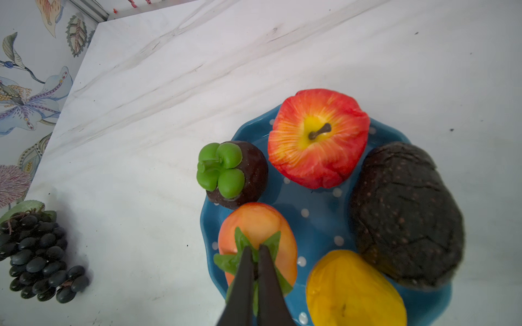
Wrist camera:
Suppose the image is cut in two down the middle and only the left piece is saved. Is the avocado in the saved piece? Answer in JSON.
Answer: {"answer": "no"}
If the arm picks up objects in order from the left of the image to the right, which does it grab first, the avocado or the persimmon? Answer in JSON.
Answer: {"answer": "the persimmon"}
For someone standing across from the camera and looking straight back at it, is the lemon to the right or left of the persimmon? Answer in JSON.
Answer: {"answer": "left"}
Coming at the red apple from the side opposite the green-topped dark fruit near (231,172): is that the left or right in the camera image? Answer in JSON.
Answer: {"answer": "right"}
Pushing it toward the image centre, which direction does the lemon go: left or right? Answer in JSON.
Answer: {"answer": "left"}
Which wording, closer to or farther from, turns 'the green-topped dark fruit near (231,172) is ___ the lens than the avocado' into an incorrect statement? Answer in JSON.
Answer: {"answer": "closer to"}
